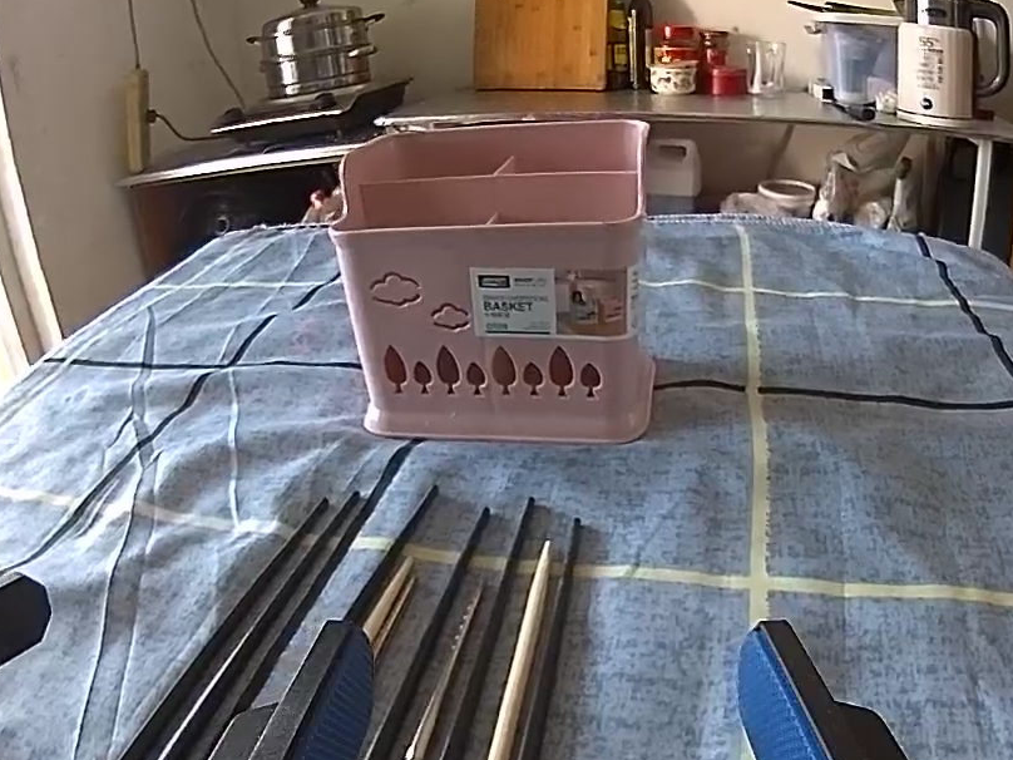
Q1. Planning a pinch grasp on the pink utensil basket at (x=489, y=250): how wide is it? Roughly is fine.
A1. The pink utensil basket at (x=489, y=250): about 0.14 m.

